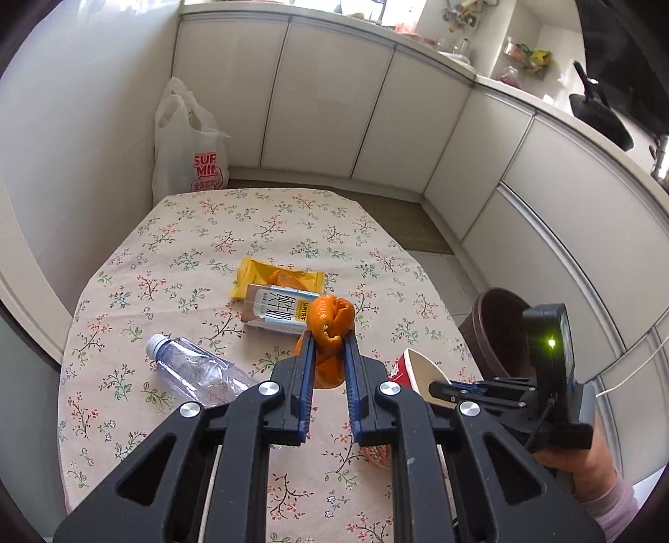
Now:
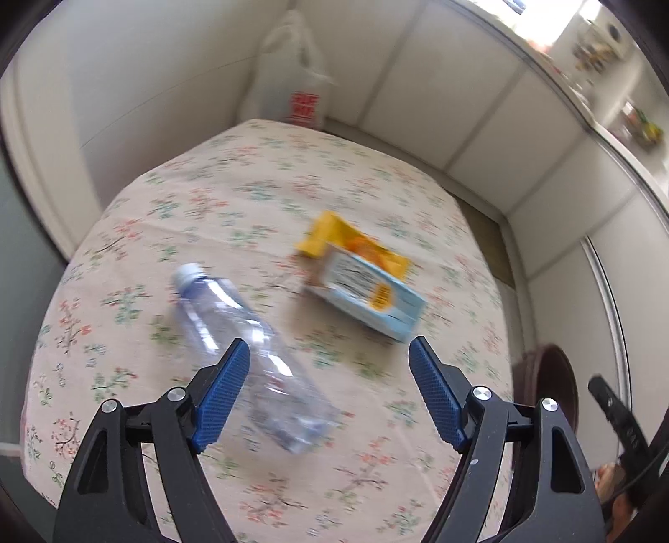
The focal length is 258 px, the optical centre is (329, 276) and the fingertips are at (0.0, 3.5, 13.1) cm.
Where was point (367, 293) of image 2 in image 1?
[291, 312]
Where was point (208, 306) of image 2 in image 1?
[181, 362]
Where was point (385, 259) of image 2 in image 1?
[301, 280]
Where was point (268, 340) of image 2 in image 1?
[232, 373]
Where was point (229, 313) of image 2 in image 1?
[198, 362]
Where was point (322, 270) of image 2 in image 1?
[253, 307]
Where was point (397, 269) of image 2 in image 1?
[313, 284]
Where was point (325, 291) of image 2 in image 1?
[261, 321]
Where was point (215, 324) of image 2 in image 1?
[190, 374]
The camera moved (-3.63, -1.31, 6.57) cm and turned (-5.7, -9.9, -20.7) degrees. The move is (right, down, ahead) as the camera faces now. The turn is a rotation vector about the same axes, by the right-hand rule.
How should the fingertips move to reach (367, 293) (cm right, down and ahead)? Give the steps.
In image 1: (291, 312)
Lens distortion: small
With the camera's turn undone = (291, 312) rotated by (5.7, 9.9, 20.7) degrees = (330, 279)
Disparity in x = 330 − 367 = -37 px
Pixels from centre = 330 − 329 = 1 px
Depth = (focal length × move right − pixels from centre × move ahead) ÷ disparity = (258 × (-3.63) − 1 × 6.57) ÷ (-37) = (-936.54 − 6.57) ÷ (-37) = -943.11 ÷ (-37) = 25.5 cm
Right of the camera = (x − centre x) × depth ÷ focal length = (367 − 329) × 25.5 ÷ 258 = 3.8 cm
Down from the camera = (y − centre y) × depth ÷ focal length = (293 − 276) × 25.5 ÷ 258 = 1.7 cm
Offset = (right, down, depth) − fingertips = (3.8, 1.7, 25.5) − (0.0, 3.5, 13.1) = (3.8, -1.8, 12.4) cm
Is that point where the fingertips would close? no
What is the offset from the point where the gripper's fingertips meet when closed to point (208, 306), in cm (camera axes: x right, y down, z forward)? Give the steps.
In image 1: (181, 362)
Lens distortion: too large to triangulate
Depth by eye ≈ 18.9 cm
Right of the camera ≈ -9.6 cm
Down from the camera ≈ 2.4 cm
Offset = (right, down, depth) − fingertips = (-9.6, 2.4, 18.9) − (0.0, 3.5, 13.1) = (-9.6, -1.1, 5.8) cm
Is that point where the fingertips would close? no
